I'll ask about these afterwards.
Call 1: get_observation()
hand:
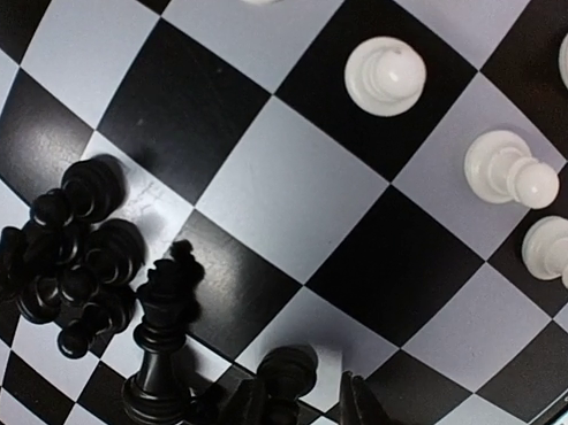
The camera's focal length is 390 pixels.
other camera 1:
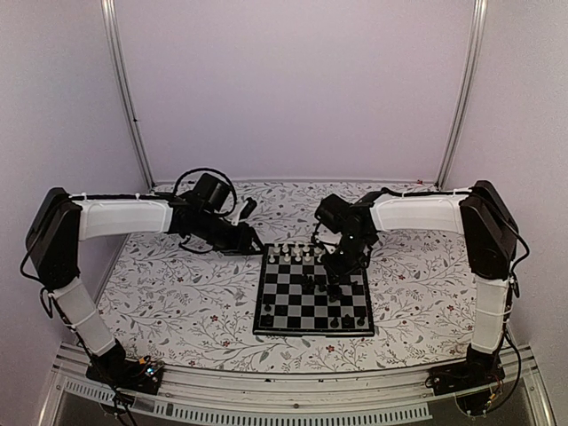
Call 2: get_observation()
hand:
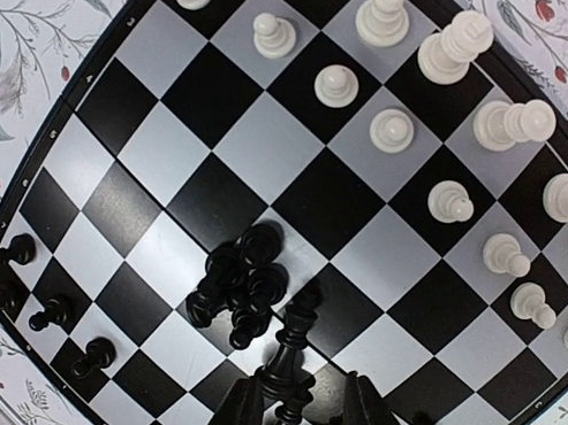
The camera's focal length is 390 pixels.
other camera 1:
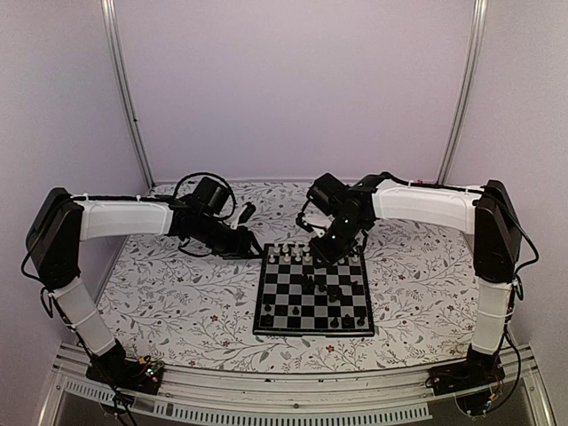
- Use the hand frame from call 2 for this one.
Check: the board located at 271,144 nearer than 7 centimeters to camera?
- No
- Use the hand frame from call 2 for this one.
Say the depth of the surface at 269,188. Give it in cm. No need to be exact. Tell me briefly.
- Somewhere near 15 centimeters.
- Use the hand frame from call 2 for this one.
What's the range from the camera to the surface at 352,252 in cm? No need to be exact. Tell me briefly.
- Looks like 15 centimeters.
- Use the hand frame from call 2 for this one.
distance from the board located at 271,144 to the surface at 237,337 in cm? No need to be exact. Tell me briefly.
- Estimated: 7 centimeters.
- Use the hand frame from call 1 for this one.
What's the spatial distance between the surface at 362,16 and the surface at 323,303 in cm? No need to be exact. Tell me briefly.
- Just about 7 centimeters.
